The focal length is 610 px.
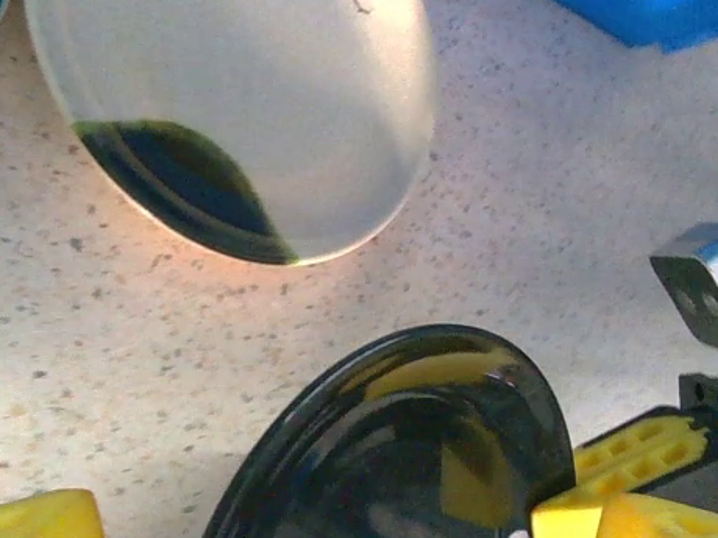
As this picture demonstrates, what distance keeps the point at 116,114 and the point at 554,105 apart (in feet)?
0.759

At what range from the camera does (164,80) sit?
201 mm

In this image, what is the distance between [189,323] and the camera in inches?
7.87

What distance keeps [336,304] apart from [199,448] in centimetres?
7.4

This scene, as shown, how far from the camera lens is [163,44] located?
7.95 inches

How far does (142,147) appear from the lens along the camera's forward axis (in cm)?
18.5

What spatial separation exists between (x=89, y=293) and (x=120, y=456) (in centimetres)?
5.1

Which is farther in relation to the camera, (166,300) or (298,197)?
(298,197)

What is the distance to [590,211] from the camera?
343 mm

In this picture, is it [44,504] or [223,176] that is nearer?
[44,504]

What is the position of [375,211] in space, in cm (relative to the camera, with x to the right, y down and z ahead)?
(0.6, -2.1, 23.0)

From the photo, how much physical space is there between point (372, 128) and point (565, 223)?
0.136 metres

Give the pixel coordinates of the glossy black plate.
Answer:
(387, 506)

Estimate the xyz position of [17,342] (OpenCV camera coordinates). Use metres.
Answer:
(-0.098, 0.021, 0.169)

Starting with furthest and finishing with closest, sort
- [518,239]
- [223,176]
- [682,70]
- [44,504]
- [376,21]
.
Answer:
[682,70]
[518,239]
[376,21]
[223,176]
[44,504]

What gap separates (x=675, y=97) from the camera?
0.409m

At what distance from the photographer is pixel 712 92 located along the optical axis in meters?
0.442

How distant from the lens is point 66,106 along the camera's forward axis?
0.165m
